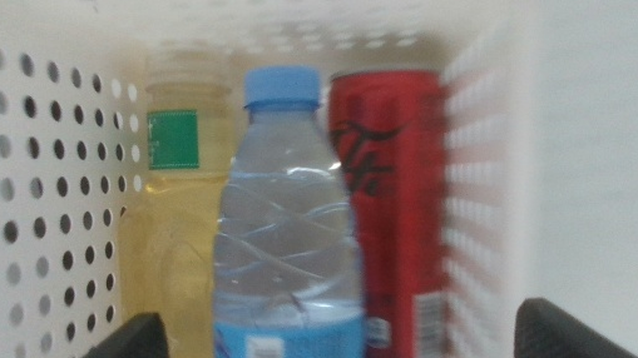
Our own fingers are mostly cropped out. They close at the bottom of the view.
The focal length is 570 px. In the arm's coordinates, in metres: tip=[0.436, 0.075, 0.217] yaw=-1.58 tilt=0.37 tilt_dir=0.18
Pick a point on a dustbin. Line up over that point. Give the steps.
Dustbin: pixel (53, 205)
Where the gripper would land: (360, 283)
Offset right in the image ~ -0.125 m
Offset up in the image ~ 0.035 m
Image right, in the arm's axes = (cos(yaw), sin(yaw)) = (cos(-1.58), sin(-1.58)) = (-0.009, -1.000)
Image up, in the arm's axes = (-sin(yaw), cos(yaw)) = (1.000, -0.009)
Move = offset right * image right + offset up * image up = -0.125 * (-0.009, -1.000) + 0.035 * (1.000, -0.009) = (0.036, 0.125) m
Target = tip + move = (0.436, 0.075) + (0.036, 0.125) = (0.472, 0.200) m
Length of the move = sqrt(0.036**2 + 0.125**2) = 0.130 m
Lined up before moving (within 0.02 m)? 0.130 >= 0.02, so no
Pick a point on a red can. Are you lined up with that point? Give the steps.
Red can: pixel (390, 218)
Where the gripper would land: (360, 283)
Offset right in the image ~ 0.013 m
Offset up in the image ~ 0.024 m
Image right, in the arm's axes = (cos(yaw), sin(yaw)) = (cos(-1.58), sin(-1.58)) = (-0.009, -1.000)
Image up, in the arm's axes = (-sin(yaw), cos(yaw)) = (1.000, -0.009)
Move = offset right * image right + offset up * image up = 0.013 * (-0.009, -1.000) + 0.024 * (1.000, -0.009) = (0.024, -0.013) m
Target = tip + move = (0.436, 0.075) + (0.024, -0.013) = (0.460, 0.062) m
Length of the move = sqrt(0.024**2 + (-0.013)**2) = 0.027 m
Lined up (within 0.02 m)? 0.027 >= 0.02, so no
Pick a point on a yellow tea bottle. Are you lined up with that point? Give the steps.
Yellow tea bottle: pixel (184, 230)
Where the gripper would land: (360, 283)
Offset right in the image ~ -0.085 m
Offset up in the image ~ 0.020 m
Image right, in the arm's axes = (cos(yaw), sin(yaw)) = (cos(-1.58), sin(-1.58)) = (-0.009, -1.000)
Image up, in the arm's axes = (-sin(yaw), cos(yaw)) = (1.000, -0.009)
Move = offset right * image right + offset up * image up = -0.085 * (-0.009, -1.000) + 0.020 * (1.000, -0.009) = (0.021, 0.085) m
Target = tip + move = (0.436, 0.075) + (0.021, 0.085) = (0.457, 0.160) m
Length of the move = sqrt(0.021**2 + 0.085**2) = 0.088 m
Lined up (within 0.02 m)? 0.088 >= 0.02, so no
